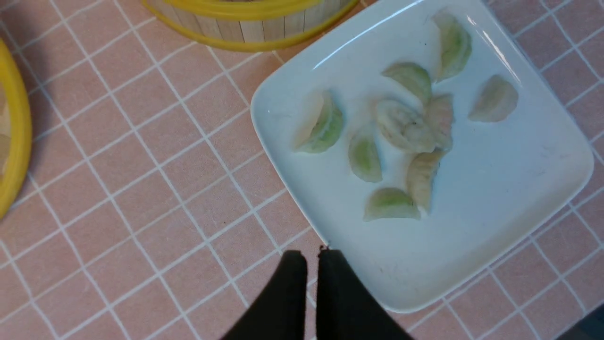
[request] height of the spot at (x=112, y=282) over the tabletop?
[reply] Its height is 0.0 centimetres.
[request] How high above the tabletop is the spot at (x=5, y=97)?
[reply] It's 2.9 centimetres up.
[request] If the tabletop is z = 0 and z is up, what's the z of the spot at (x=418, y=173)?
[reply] Its height is 2.2 centimetres.
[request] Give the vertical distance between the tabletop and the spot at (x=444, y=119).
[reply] It's 2.3 centimetres up.
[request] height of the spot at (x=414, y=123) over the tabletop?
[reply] Its height is 2.2 centimetres.
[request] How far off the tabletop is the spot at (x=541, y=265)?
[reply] It's 0.0 centimetres up.
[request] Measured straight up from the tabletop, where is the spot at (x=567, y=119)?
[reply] It's 1.9 centimetres up.
